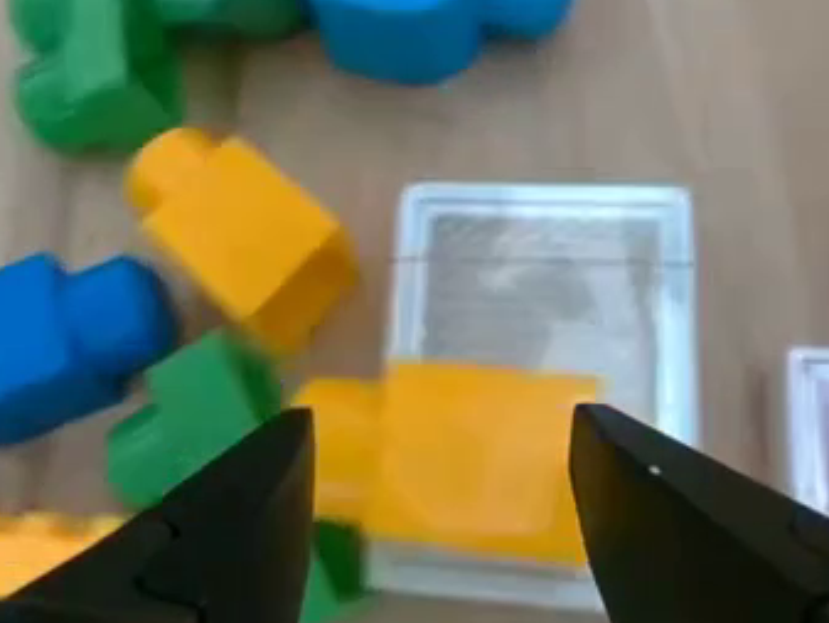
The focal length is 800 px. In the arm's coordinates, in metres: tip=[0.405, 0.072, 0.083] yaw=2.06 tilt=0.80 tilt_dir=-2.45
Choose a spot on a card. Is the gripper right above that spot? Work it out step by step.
Card: at (544, 284)
Where the gripper would land: (458, 477)
Error right in the image ≈ 0.019 m
Error up in the image ≈ 0.048 m
Image right, in the arm's axes = (cos(yaw), sin(yaw)) = (cos(2.06), sin(2.06)) = (-0.470, 0.883)
Image up, in the arm's axes = (-sin(yaw), cos(yaw)) = (-0.883, -0.470)
Move = error right · image right + error up · image up = 0.019 · (-0.470, 0.883) + 0.048 · (-0.883, -0.470) = (-0.051, -0.006) m
Goal = tip + move = (0.405, 0.072) + (-0.051, -0.006) = (0.354, 0.066) m
Distance to move = √((-0.051)² + (-0.006)²) = 0.051 m
Lined up (within 0.02 m)? 0.051 ≥ 0.02, so no
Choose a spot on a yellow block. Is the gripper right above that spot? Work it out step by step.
Yellow block: at (461, 456)
Where the gripper would land: (458, 477)
Error right in the image ≈ 0.001 m
Error up in the image ≈ 0.003 m
Image right, in the arm's axes = (cos(yaw), sin(yaw)) = (cos(2.06), sin(2.06)) = (-0.470, 0.883)
Image up, in the arm's axes = (-sin(yaw), cos(yaw)) = (-0.883, -0.470)
Move = error right · image right + error up · image up = 0.001 · (-0.470, 0.883) + 0.003 · (-0.883, -0.470) = (-0.003, -0.001) m
Goal = tip + move = (0.405, 0.072) + (-0.003, -0.001) = (0.402, 0.071) m
Distance to move = √((-0.003)² + (-0.001)²) = 0.003 m
Lined up (within 0.02 m)? 0.003 < 0.02, so yes
